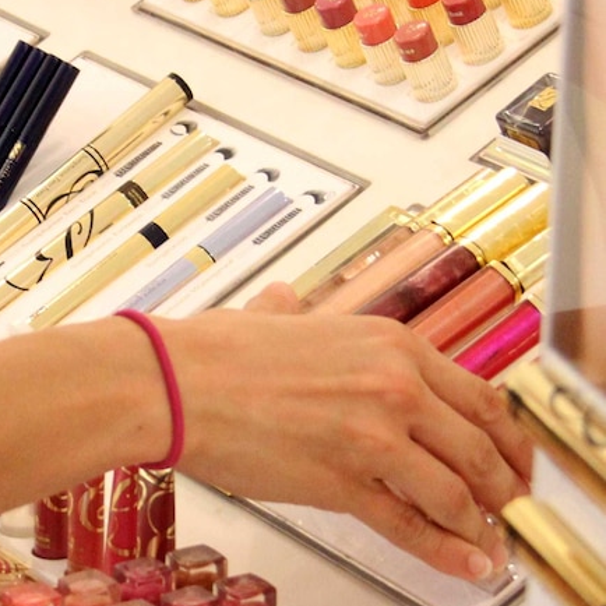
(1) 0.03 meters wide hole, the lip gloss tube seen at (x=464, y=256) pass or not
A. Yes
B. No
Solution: A. Yes
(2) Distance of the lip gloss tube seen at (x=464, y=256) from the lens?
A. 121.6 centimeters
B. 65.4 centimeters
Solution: A. 121.6 centimeters
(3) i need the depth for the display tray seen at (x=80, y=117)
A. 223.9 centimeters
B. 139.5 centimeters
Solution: B. 139.5 centimeters
